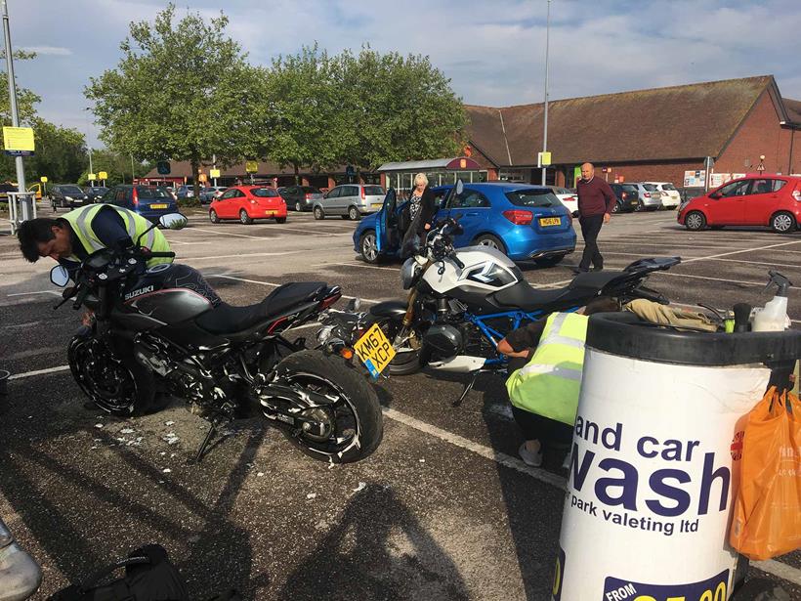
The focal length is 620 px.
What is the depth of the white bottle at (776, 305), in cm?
196.2
